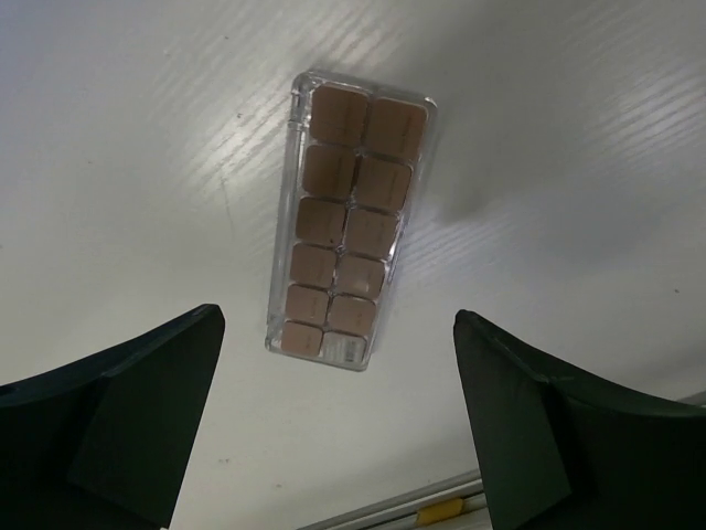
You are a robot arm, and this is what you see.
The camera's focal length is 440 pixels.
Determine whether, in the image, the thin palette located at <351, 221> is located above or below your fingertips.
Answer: above
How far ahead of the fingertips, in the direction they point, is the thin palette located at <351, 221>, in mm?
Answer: 41 mm
